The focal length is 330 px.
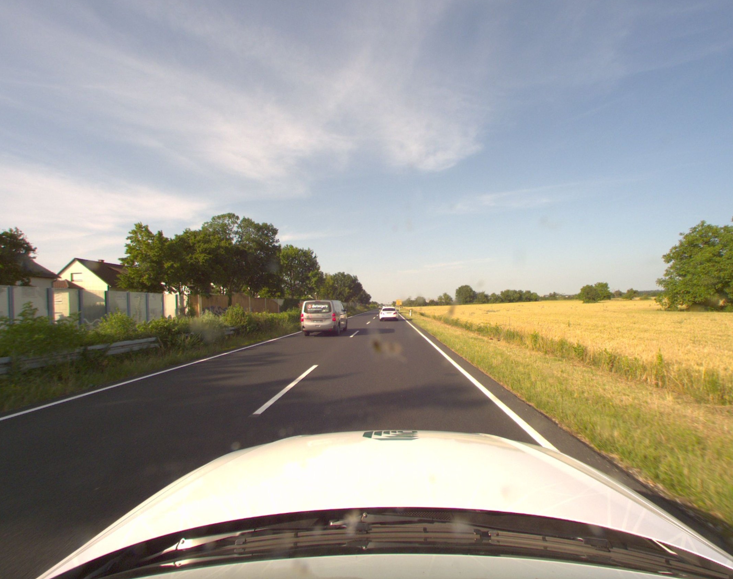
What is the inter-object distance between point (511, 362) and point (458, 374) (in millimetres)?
2209

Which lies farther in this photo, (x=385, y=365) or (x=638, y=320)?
(x=638, y=320)

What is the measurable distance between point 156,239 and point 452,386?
116 ft

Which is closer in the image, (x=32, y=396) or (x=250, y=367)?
(x=32, y=396)

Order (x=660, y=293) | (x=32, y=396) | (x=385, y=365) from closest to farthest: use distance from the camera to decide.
(x=32, y=396), (x=385, y=365), (x=660, y=293)

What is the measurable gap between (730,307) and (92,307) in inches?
2984

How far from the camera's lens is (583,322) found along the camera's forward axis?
25.8 metres

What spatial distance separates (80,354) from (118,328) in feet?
5.21

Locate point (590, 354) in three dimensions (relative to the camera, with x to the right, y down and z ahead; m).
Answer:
(7.81, 2.24, 11.08)

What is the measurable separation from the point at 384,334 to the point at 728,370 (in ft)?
43.2

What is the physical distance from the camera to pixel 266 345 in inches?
553

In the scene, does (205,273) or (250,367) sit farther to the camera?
(205,273)

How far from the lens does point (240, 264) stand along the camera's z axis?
4967 cm

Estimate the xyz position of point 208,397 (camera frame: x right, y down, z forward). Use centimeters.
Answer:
(-275, 188, 594)

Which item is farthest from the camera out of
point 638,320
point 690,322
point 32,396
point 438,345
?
point 638,320

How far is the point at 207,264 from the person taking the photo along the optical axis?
130 ft

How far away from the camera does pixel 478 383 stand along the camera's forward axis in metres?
6.26

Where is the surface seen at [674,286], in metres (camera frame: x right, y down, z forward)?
(34.11, -0.26, 35.01)

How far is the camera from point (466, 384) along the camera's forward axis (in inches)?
246

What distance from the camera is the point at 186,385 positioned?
6917 millimetres

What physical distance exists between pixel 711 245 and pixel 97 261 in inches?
3269

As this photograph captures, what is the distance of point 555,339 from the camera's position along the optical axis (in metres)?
14.2

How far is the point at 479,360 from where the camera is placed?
8.24 m
